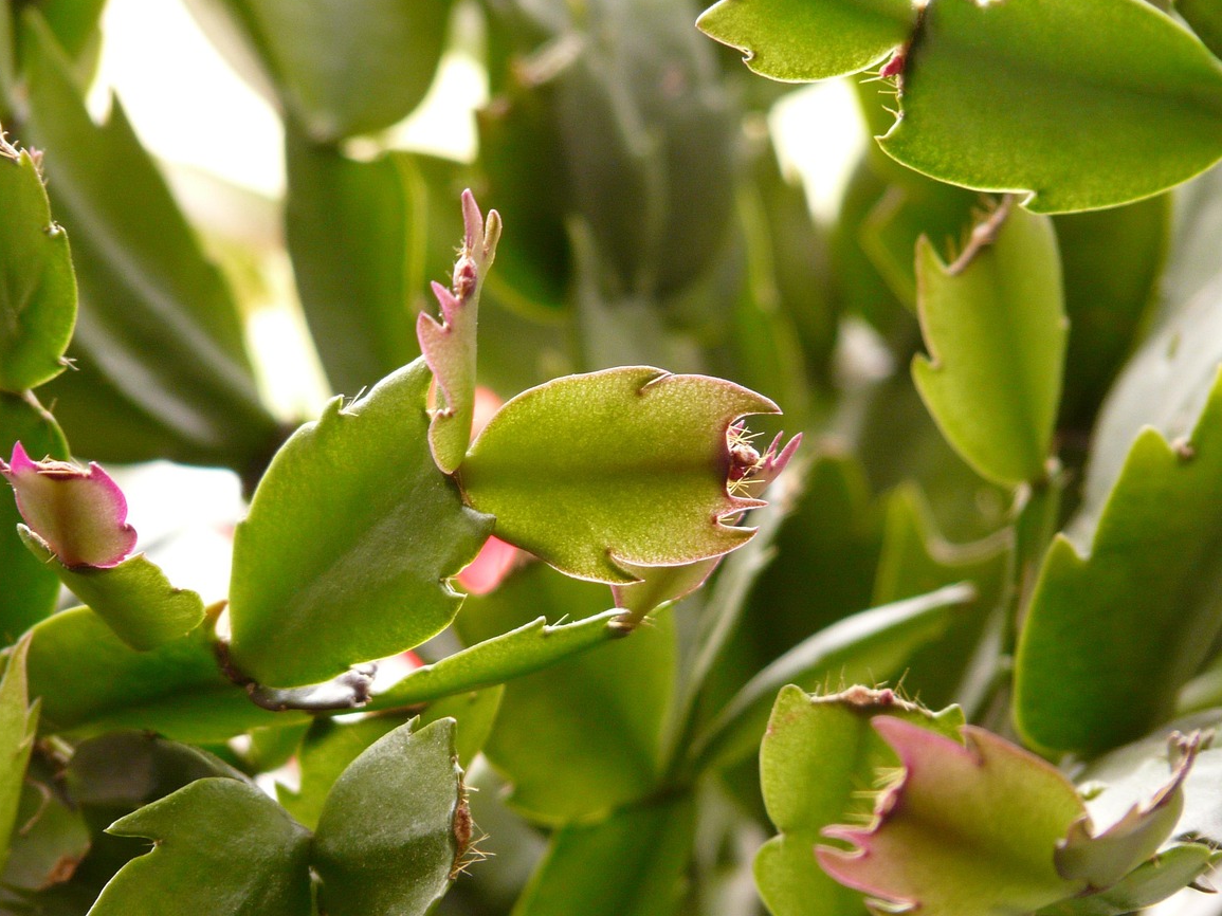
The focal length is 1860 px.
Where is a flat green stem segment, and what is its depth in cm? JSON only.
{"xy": [349, 542], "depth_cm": 20.4}
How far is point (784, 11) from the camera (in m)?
0.197
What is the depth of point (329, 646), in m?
0.205
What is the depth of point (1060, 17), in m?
0.205
